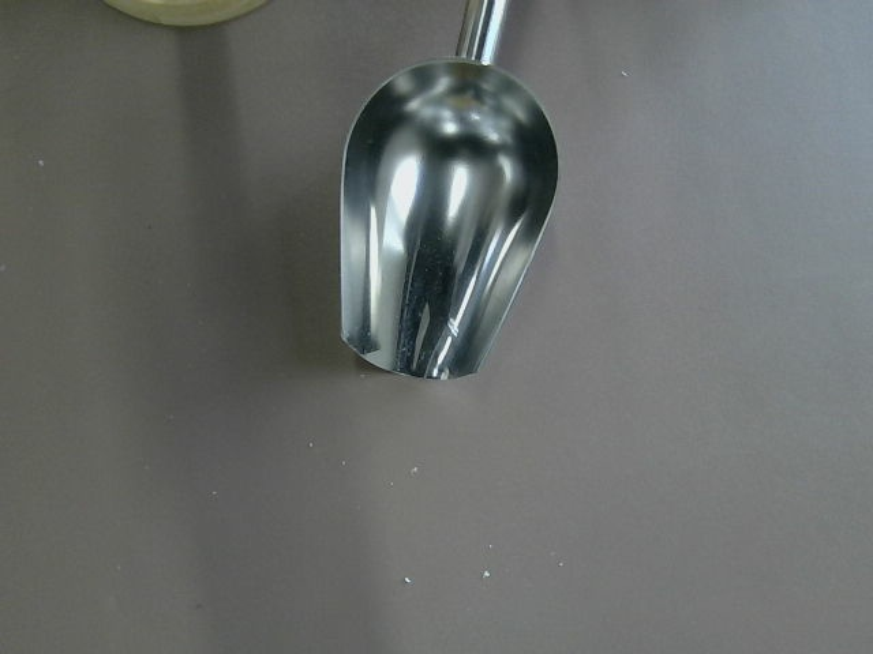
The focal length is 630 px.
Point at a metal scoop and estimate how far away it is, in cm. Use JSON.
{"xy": [450, 169], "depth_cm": 29.4}
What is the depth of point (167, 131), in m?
0.323
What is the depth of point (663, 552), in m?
0.316
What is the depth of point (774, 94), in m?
0.321
